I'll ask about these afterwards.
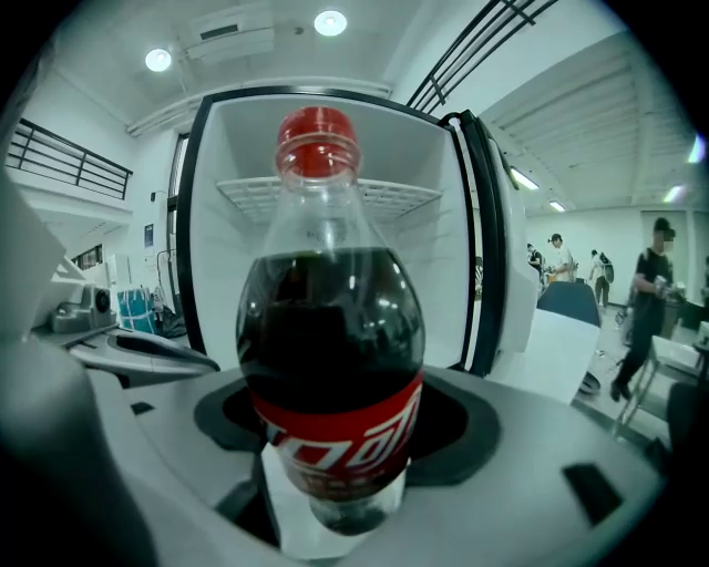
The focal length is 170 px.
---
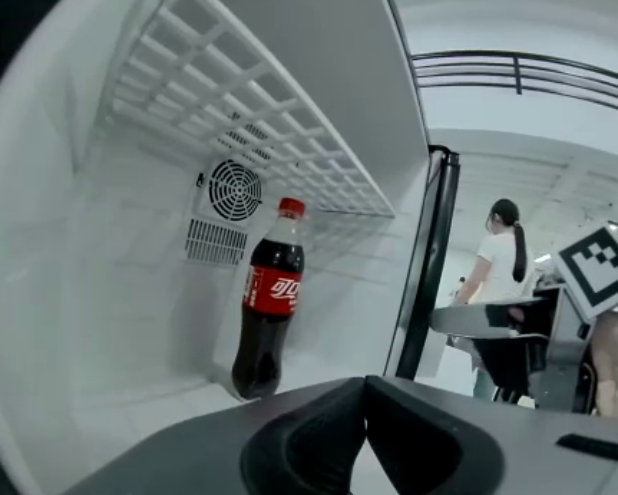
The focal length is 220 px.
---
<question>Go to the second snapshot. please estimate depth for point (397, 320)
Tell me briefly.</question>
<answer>It's 31.4 centimetres away.</answer>
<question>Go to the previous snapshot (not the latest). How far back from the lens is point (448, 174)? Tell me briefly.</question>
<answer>23.8 centimetres from the camera.</answer>
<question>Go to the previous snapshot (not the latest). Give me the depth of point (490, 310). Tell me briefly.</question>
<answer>Roughly 22.0 centimetres from the viewpoint.</answer>
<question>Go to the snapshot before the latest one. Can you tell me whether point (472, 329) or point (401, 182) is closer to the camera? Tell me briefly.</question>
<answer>Point (472, 329), I think.</answer>
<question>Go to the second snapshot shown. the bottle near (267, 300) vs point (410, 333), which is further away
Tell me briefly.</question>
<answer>That would be point (410, 333).</answer>
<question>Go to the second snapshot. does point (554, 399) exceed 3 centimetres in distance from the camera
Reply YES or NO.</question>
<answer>YES</answer>
